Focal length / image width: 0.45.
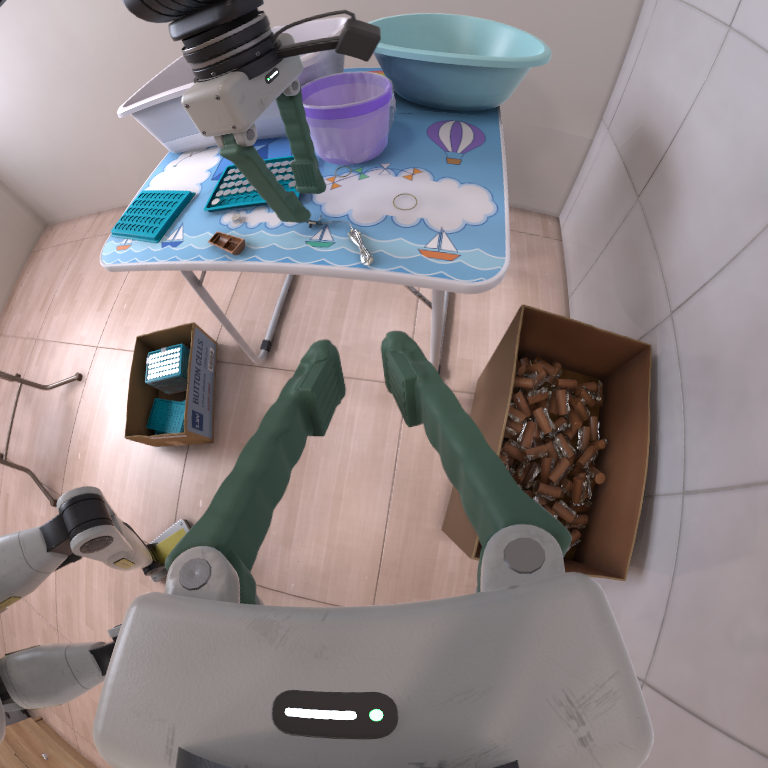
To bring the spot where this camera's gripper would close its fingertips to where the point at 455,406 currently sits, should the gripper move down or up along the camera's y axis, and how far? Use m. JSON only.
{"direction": "down", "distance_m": 0.018}

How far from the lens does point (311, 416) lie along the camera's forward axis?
14.4 cm

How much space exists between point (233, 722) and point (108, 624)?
1377 millimetres

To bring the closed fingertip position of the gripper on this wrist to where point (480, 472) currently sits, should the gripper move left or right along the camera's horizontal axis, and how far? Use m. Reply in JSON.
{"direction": "right", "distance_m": 0.037}

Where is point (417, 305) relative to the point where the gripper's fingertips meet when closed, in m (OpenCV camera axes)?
(0.108, -0.218, 0.815)

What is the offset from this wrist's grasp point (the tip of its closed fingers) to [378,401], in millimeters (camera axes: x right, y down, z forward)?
(-4, 55, 733)

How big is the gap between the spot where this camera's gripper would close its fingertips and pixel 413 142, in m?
0.390

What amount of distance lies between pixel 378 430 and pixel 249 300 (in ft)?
1.921

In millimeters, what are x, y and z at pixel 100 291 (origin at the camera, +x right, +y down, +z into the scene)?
(-1233, -402, 1129)

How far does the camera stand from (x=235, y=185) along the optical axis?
38.0 cm

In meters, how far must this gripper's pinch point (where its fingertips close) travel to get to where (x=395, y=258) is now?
0.194

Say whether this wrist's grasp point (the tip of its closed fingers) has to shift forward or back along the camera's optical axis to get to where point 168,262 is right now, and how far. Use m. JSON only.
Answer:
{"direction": "forward", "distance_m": 0.180}

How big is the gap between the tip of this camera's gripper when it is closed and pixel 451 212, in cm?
26.2

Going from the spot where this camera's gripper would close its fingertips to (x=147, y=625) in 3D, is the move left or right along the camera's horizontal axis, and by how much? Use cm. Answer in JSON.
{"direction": "left", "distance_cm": 3.5}

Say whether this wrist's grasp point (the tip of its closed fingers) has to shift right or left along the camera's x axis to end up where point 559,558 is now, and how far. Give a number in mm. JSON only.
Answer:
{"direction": "right", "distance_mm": 48}

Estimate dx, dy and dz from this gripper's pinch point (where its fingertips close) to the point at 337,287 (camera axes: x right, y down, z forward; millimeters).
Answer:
(-131, -283, 850)

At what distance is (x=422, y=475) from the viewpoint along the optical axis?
844 millimetres

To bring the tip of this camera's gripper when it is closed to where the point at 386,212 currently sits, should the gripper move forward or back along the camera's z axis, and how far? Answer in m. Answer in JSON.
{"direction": "forward", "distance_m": 0.176}

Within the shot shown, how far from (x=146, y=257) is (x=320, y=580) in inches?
31.21

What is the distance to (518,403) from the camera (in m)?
0.624
